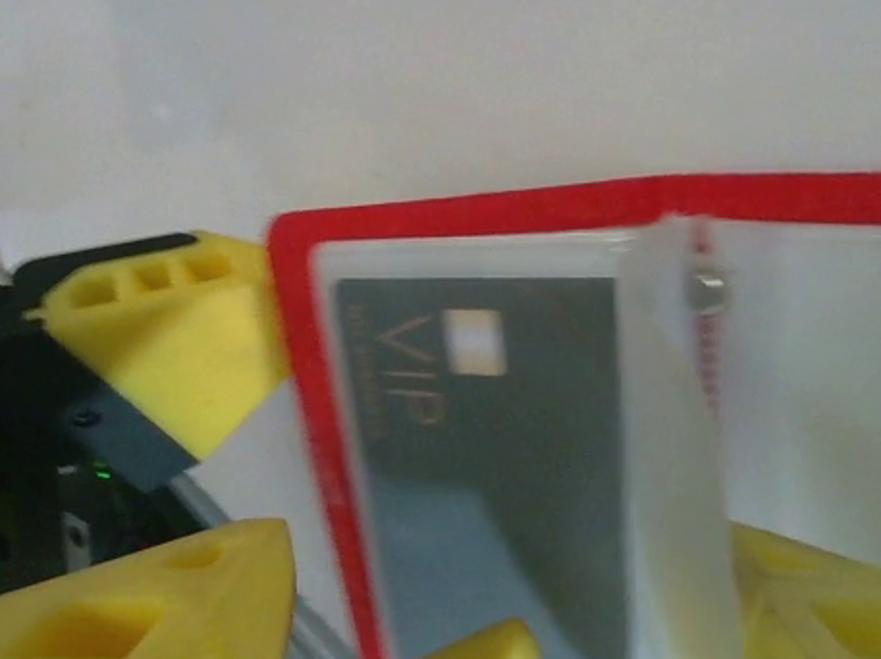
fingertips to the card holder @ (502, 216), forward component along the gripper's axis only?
2.4 inches.
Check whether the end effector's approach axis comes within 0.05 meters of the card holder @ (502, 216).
yep
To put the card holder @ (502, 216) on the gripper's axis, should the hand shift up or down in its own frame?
Up.
